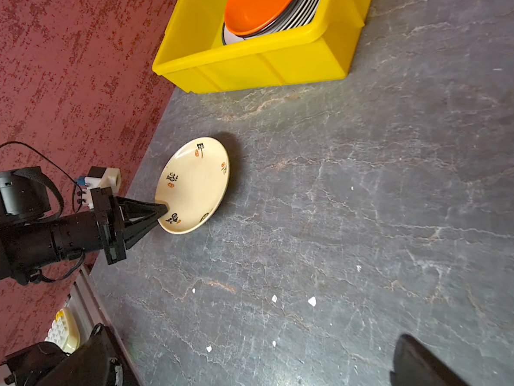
The end effector points straight at the yellow plastic bin at 306,54 after shifting 7.7 cm to the right and 6.5 cm up.
Distance from the claw tips to the cream plate at 191,189 is estimated at 40.2 cm.
The forward offset of the yellow plastic bin at 306,54 from the gripper's fingertips along the gripper's pointing direction is 31.1 cm.
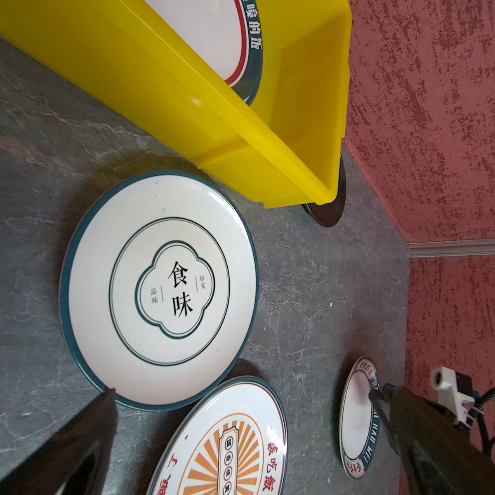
The end effector points straight at the yellow plastic bin at 266,147 after shifting 1.2 cm to the right and 5.7 cm up.
Distance from the claw tips to the white plate at 159,287 is estimated at 15.8 cm.
The forward offset of the yellow plastic bin at 266,147 from the gripper's fingertips along the gripper's pointing direction is 14.9 cm.
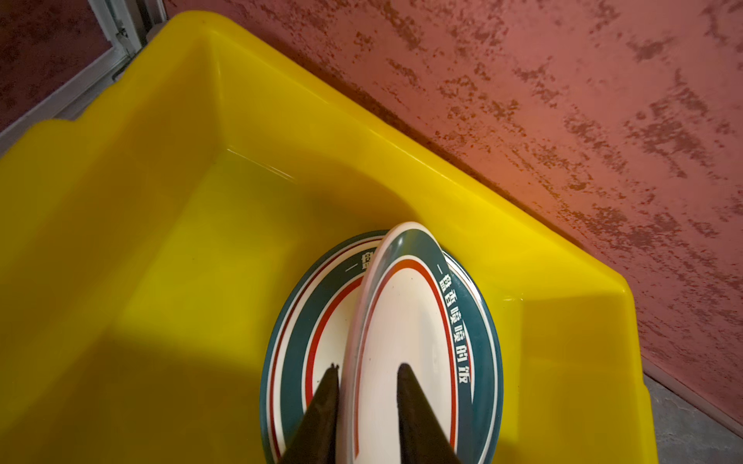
The end effector points straight at the yellow plastic bin at 174,205 after shifting 12.1 cm to the left and 2.7 cm up.
Distance from the claw tips to the plate at 313,323 is estimated at 9.1 cm.
The forward offset of the yellow plastic bin at 174,205 from the gripper's fingertips along the gripper's pointing direction is 9.4 cm.
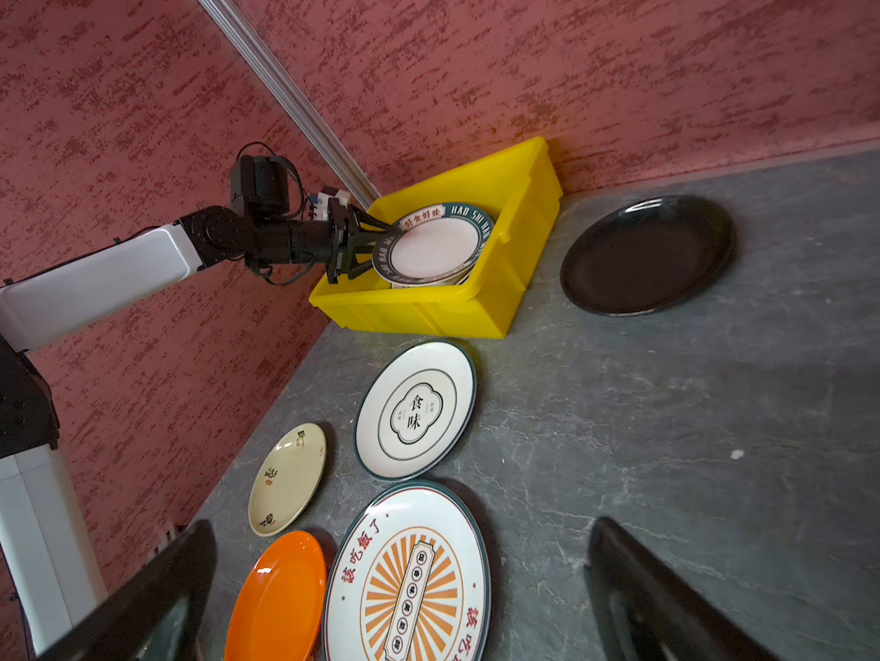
The end effector points straight at the orange plate at 272,636 after shifting 12.8 cm to the left and 37.0 cm down.
Distance from the claw tips to the black plate at 654,251 is estimated at 41.1 cm.
The forward offset of the yellow plastic bin at 527,205 from the gripper's fingertips along the gripper's pointing direction is 40.0 cm.
